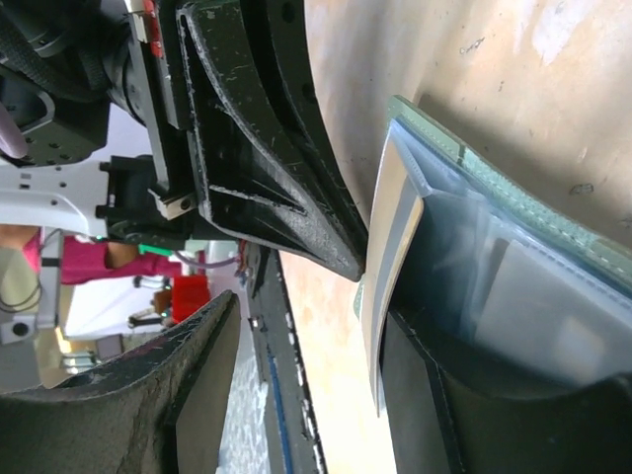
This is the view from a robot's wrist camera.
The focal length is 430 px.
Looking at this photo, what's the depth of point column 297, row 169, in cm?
Maybe 17.4 centimeters.

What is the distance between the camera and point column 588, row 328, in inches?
Maybe 3.3 inches.

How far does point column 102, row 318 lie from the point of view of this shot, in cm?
Looks like 298.9 centimeters.

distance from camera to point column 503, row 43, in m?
Approximately 0.119 meters.

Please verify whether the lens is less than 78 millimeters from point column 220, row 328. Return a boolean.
false

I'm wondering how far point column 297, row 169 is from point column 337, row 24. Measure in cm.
Close to 12.1 centimeters.

